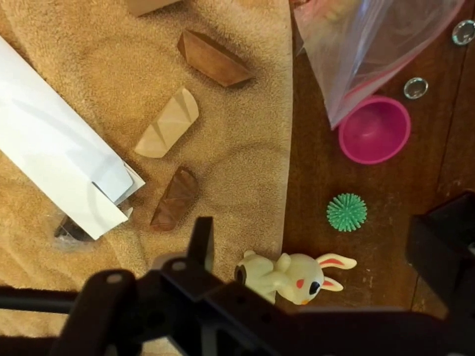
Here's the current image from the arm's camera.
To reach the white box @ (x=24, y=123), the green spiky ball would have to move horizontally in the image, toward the left.
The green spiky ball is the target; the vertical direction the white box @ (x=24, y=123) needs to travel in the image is down.
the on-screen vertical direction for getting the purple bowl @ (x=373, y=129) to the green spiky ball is down
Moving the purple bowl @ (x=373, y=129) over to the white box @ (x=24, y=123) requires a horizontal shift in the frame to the left.
